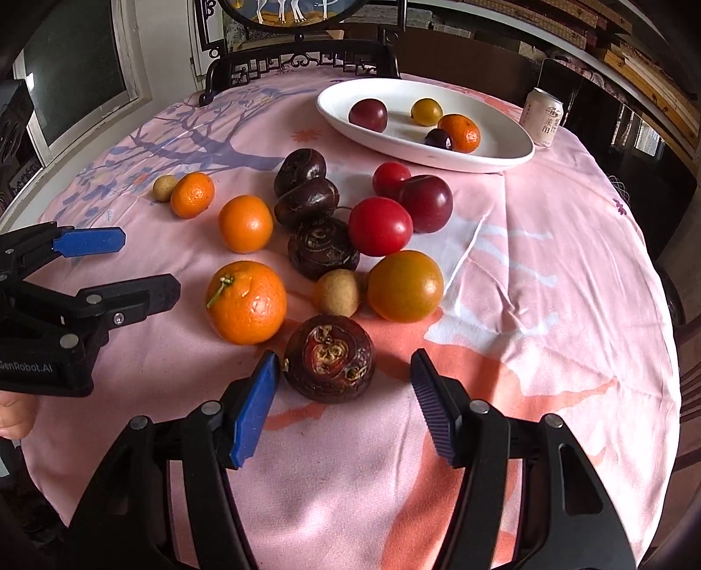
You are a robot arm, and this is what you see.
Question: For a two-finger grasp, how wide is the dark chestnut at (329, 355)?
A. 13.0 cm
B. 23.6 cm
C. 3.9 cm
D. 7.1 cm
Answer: C.

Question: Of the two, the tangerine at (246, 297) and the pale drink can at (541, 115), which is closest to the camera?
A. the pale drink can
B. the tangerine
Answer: B.

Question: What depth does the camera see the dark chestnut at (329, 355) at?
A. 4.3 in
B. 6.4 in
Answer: A.

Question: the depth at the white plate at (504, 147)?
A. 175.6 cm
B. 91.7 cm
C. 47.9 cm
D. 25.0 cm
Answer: D.

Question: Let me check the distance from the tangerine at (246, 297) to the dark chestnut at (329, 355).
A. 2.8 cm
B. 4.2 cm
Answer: B.

